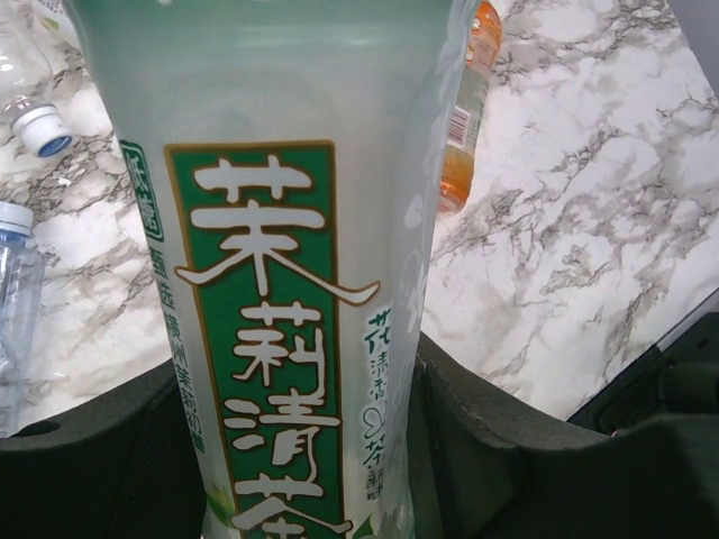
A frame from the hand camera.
How far away from the viewer does the surface at <469, 216> sit, in inches? No need to be exact.
18 inches
How far is the surface at <674, 339> from where the picture was taken, in inches? No need to be exact.
20 inches
Which is further off, the surface at <165, 375> or the surface at <674, 200>?
the surface at <674, 200>
Estimate the camera's range to the surface at <221, 471>. Measure in inches. No need to be exact.
3 inches
